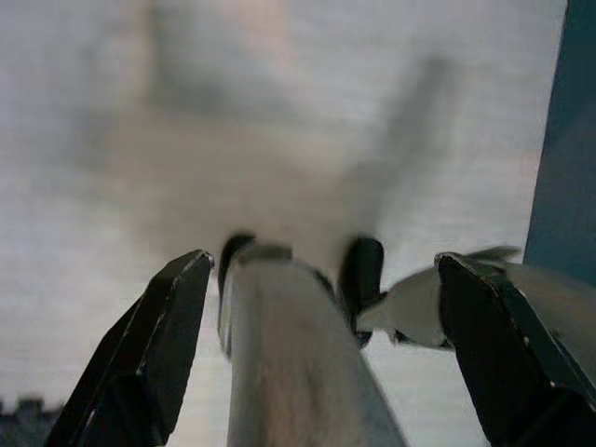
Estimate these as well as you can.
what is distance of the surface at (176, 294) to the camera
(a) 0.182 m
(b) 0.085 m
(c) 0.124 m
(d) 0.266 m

b

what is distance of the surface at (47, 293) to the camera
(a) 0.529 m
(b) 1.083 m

a

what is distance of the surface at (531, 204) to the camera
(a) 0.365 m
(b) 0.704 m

b

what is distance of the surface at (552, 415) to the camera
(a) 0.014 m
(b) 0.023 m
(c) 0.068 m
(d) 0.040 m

c

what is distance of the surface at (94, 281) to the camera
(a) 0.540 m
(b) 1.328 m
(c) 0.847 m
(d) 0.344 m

a

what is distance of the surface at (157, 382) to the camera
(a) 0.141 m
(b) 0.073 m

b

